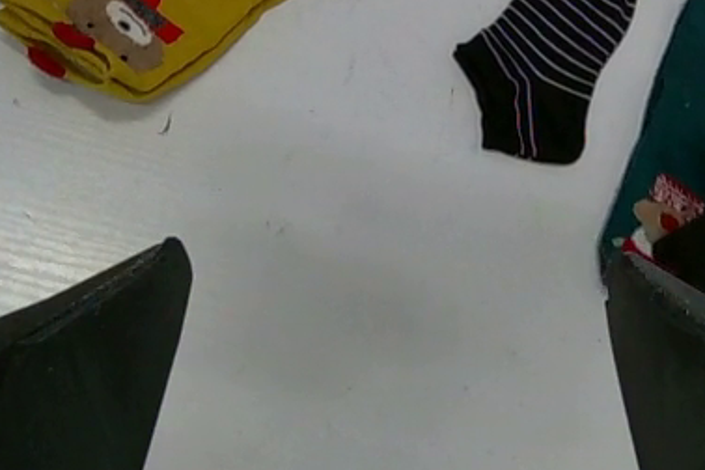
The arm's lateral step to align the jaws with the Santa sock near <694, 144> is 18.6 cm right.
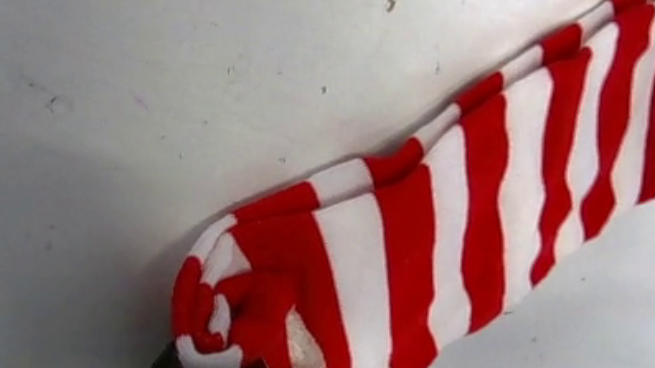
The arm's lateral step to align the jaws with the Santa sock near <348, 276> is 3.1 cm right.
